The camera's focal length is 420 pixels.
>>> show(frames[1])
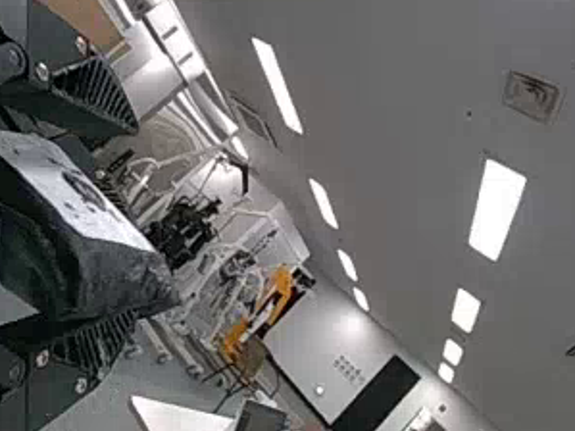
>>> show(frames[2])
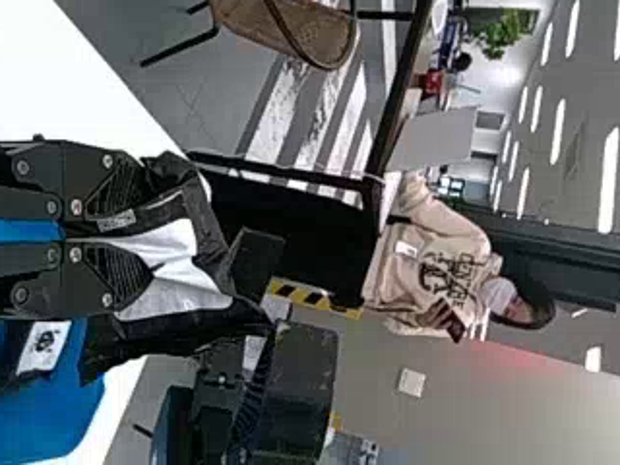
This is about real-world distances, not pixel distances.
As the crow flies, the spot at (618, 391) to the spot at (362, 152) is 3.84 m.
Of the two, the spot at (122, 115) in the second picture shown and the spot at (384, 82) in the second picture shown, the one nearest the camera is the spot at (122, 115) in the second picture shown.
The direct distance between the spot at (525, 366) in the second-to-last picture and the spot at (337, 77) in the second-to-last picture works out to 3.98 m.
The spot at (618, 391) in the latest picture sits 2.10 m from the camera.
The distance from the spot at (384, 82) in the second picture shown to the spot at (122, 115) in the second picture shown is 5.72 m.
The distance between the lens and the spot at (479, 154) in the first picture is 2.78 m.
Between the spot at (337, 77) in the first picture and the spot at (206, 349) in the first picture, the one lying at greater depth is the spot at (206, 349) in the first picture.
